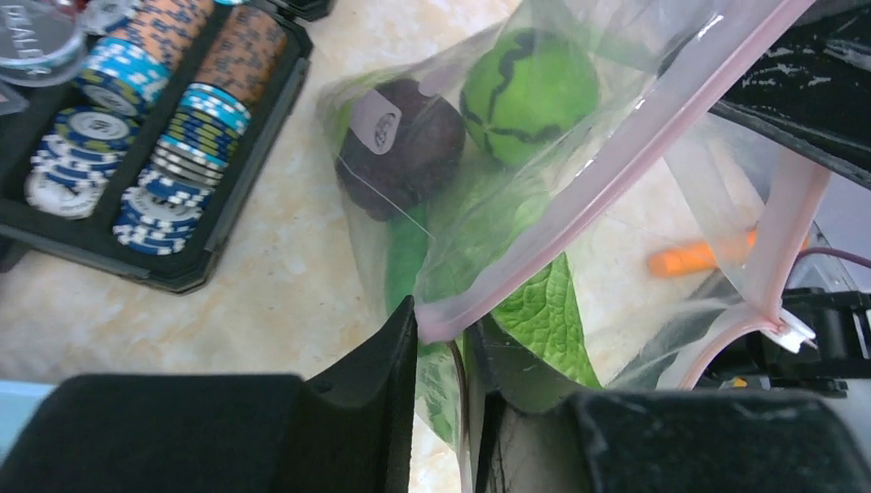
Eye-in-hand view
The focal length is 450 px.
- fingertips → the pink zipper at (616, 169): 0.074 m
